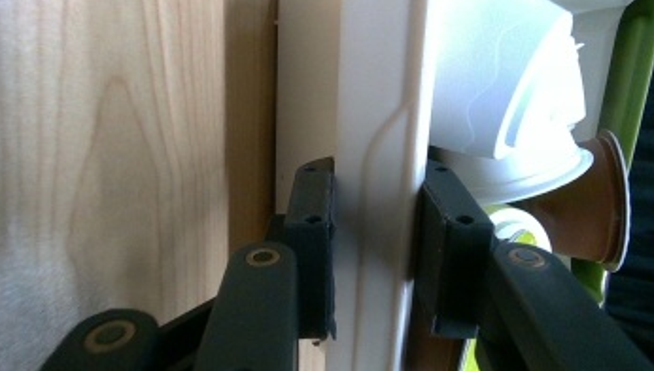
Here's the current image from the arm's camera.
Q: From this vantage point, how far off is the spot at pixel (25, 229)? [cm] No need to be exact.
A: 7 cm
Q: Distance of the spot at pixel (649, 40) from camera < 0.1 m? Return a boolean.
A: false
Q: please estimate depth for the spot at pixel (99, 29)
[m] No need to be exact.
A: 0.07 m
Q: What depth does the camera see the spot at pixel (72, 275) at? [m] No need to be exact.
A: 0.08 m
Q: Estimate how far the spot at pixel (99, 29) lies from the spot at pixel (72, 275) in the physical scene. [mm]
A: 46 mm
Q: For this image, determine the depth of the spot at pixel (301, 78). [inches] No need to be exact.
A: 4 in
